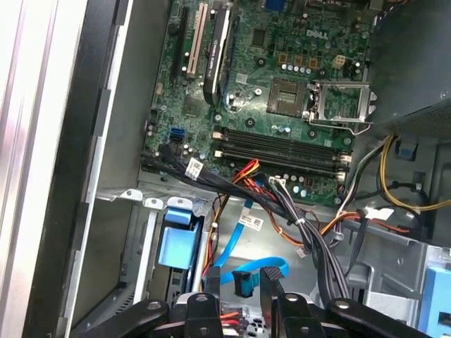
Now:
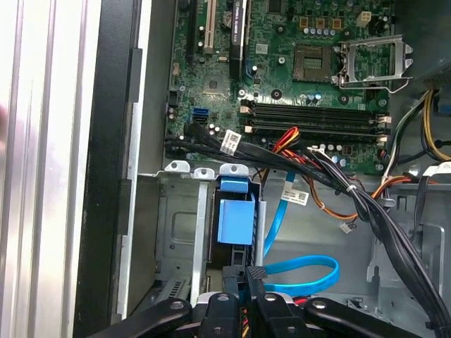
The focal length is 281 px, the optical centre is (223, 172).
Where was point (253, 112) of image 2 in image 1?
[225, 137]
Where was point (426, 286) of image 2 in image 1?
hidden
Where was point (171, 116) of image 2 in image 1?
[150, 133]
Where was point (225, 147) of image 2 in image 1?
[189, 172]
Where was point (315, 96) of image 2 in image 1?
[285, 129]
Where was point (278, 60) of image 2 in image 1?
[255, 91]
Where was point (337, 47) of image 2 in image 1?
[312, 85]
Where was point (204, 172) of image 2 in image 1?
[154, 202]
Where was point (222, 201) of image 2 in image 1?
[166, 228]
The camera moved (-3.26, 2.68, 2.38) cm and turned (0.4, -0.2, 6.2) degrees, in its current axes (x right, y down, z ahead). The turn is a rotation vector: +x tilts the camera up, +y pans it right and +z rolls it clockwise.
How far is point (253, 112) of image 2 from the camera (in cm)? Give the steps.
Same point in image 1: (225, 137)
Lens distortion: small
Corrected for the turn = (225, 137) rotated by (-0.4, 0.2, -6.2) degrees = (222, 139)
Shift in x = 222 - 253 = -31 px
Pixels from centre = 222 - 223 = -1 px
Depth = (focal length * move right - pixels from centre * move ahead) / shift = (281 * (-3.26) - (-1) * 2.38) / (-31) = (-916.06 - (-2.38)) / (-31) = -913.68 / (-31) = 29.5 cm
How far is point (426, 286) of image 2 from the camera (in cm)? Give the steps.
Same point in image 1: hidden, so can't triangulate
Estimated depth ≈ 19.5 cm
